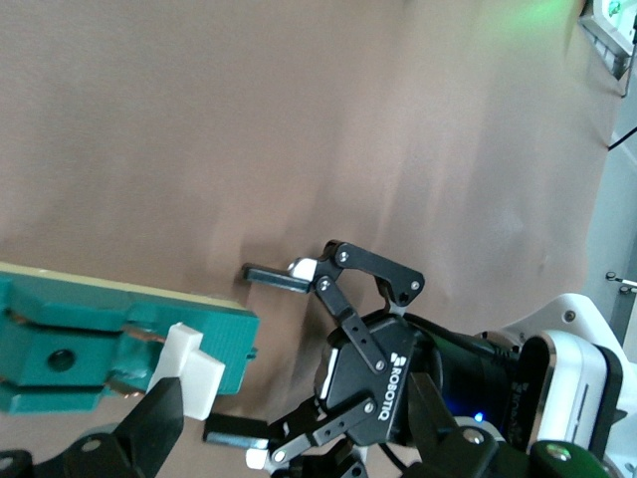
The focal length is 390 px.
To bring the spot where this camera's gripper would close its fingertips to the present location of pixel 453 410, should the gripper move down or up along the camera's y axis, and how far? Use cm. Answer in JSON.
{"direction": "down", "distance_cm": 2.9}

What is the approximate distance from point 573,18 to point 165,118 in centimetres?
47.4

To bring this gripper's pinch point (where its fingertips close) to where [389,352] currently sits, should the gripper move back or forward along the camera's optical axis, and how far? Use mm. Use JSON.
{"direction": "forward", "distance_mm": 47}

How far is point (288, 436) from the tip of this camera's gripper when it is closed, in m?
0.066

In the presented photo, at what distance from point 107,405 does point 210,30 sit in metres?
0.201

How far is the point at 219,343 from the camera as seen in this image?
0.641 ft

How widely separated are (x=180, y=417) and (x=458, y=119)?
311 mm

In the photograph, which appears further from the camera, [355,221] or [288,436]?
[355,221]

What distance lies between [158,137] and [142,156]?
1.2cm

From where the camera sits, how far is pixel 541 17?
39.1cm

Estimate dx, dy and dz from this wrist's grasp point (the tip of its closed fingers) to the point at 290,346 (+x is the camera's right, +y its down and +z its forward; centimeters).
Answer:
(-1.0, 1.3, 10.2)

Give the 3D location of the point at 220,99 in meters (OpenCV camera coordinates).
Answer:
(-0.054, -0.076, 0.207)

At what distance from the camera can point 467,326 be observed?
40.4 centimetres

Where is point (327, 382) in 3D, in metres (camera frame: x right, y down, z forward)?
(0.004, 0.077, 0.209)

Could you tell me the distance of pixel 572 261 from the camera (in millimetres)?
544

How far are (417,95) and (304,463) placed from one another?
270mm

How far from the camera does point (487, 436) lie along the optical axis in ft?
0.335

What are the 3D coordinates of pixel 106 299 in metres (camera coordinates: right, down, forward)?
(-0.089, 0.024, 0.158)

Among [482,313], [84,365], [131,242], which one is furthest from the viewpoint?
[482,313]

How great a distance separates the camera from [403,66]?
28.5 cm

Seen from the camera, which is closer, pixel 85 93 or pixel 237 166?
pixel 85 93

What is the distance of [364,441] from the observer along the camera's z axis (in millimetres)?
214

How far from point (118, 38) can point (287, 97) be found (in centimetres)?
9.2

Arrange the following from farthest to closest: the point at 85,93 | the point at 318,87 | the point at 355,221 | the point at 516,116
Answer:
the point at 516,116, the point at 355,221, the point at 318,87, the point at 85,93

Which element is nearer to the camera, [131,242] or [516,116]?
[131,242]

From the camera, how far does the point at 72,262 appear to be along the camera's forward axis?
0.178 meters

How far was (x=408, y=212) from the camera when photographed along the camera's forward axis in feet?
1.038
